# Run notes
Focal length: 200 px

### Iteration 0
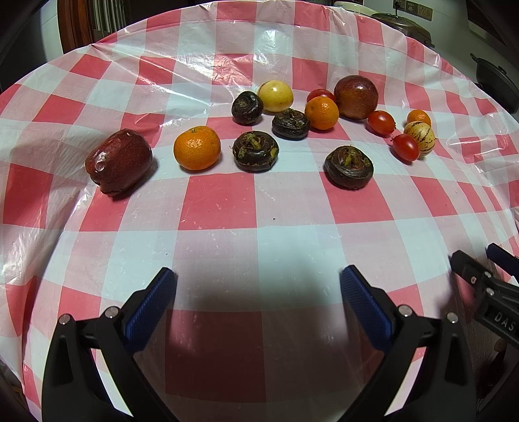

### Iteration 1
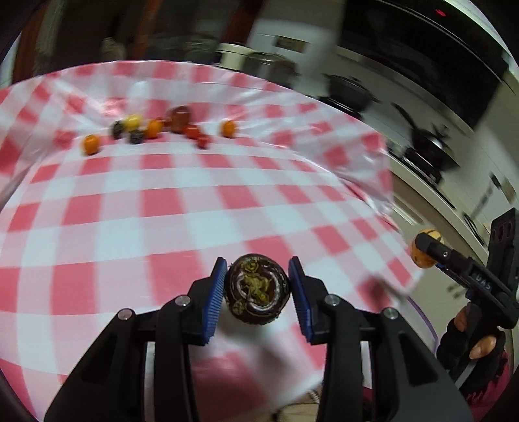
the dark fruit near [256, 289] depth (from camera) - 11 cm
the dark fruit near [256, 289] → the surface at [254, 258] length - 2 cm
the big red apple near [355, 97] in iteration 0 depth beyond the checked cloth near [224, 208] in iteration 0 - 5 cm
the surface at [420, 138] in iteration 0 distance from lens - 17 cm
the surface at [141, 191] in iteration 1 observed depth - 24 cm
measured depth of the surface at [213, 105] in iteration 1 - 48 cm
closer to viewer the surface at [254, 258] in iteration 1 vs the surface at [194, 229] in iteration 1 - the surface at [254, 258] in iteration 1
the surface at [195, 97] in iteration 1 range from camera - 45 cm
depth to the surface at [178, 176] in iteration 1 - 30 cm
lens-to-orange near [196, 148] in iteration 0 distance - 15 cm
